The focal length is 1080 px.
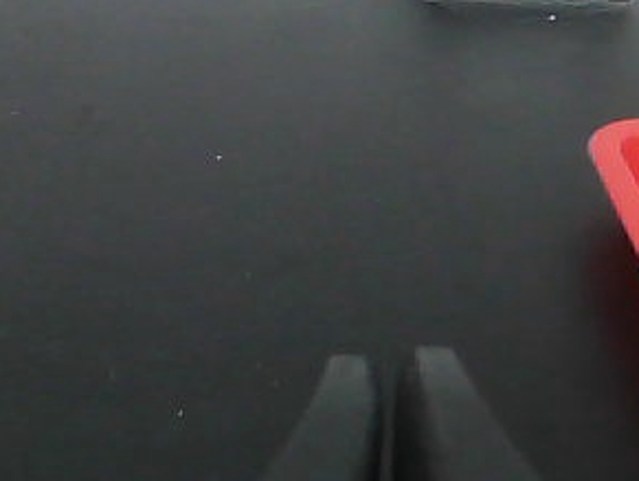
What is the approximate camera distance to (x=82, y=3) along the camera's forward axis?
0.735m

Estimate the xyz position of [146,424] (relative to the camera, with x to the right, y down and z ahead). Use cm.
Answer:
(-5.7, 6.0, 36.9)

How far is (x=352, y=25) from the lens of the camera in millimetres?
703

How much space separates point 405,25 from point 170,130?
212 mm

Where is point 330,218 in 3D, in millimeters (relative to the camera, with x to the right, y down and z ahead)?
(5, -10, 485)

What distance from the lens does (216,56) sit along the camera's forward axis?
2.146 feet

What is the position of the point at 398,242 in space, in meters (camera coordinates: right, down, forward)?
(0.034, 0.001, 0.468)

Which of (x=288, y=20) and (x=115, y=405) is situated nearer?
(x=115, y=405)

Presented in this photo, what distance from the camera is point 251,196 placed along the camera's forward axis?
0.504 m

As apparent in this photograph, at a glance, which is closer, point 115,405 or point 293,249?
point 115,405

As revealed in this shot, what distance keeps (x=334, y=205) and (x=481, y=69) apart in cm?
19.2

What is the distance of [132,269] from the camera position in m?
0.450

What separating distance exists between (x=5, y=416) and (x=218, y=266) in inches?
4.36

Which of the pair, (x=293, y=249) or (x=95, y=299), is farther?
(x=293, y=249)

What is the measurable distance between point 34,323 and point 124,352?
40 millimetres

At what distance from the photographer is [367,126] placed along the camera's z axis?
0.570 metres

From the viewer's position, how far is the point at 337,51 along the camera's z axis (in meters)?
0.664

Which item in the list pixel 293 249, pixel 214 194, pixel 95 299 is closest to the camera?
pixel 95 299

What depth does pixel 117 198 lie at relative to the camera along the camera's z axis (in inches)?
19.72

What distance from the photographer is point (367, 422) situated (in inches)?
3.93

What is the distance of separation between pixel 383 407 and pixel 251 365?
297mm

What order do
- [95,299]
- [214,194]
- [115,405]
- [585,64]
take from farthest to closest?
1. [585,64]
2. [214,194]
3. [95,299]
4. [115,405]
